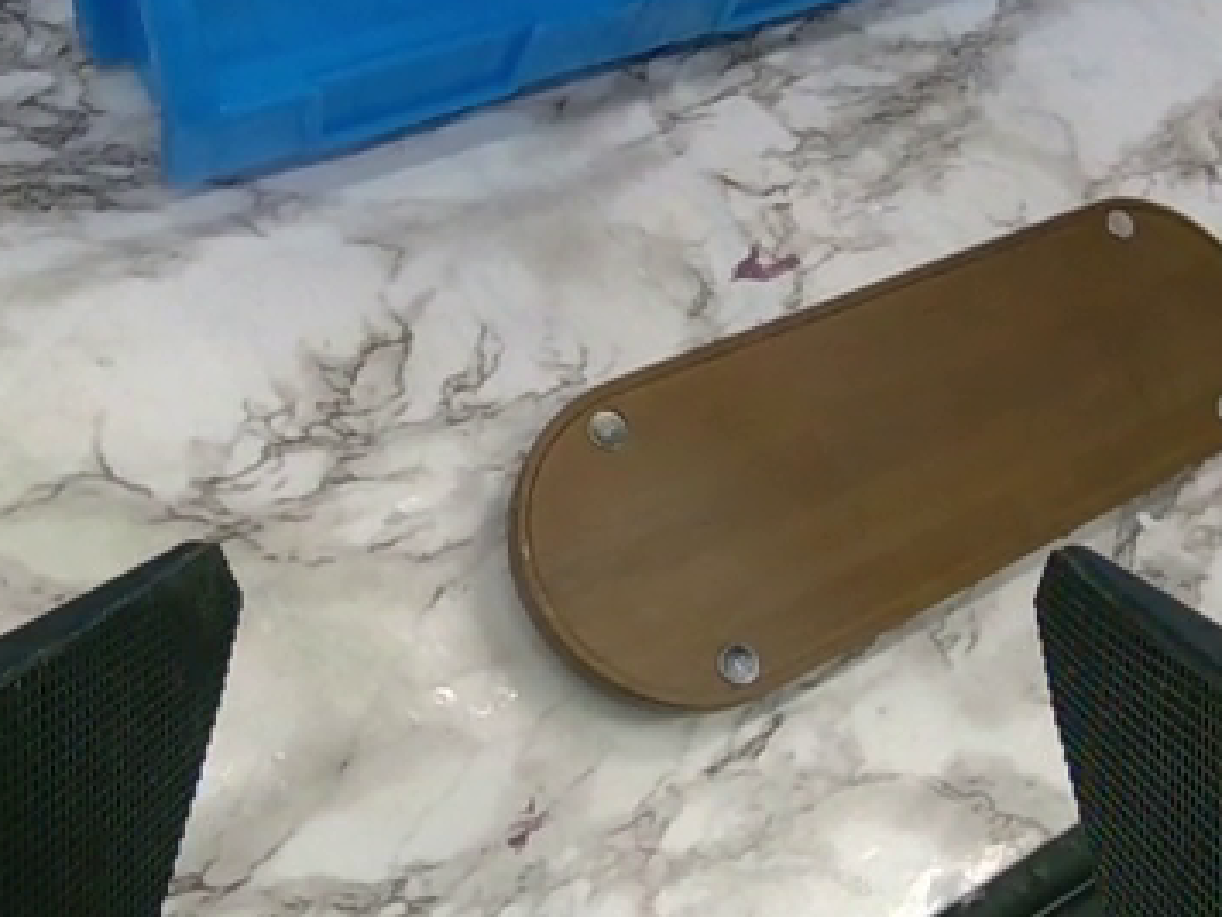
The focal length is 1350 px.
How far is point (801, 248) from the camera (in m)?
0.48
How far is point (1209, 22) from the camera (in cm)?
60.9
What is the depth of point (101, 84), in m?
0.41
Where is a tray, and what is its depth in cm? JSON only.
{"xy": [633, 578], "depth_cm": 37.5}
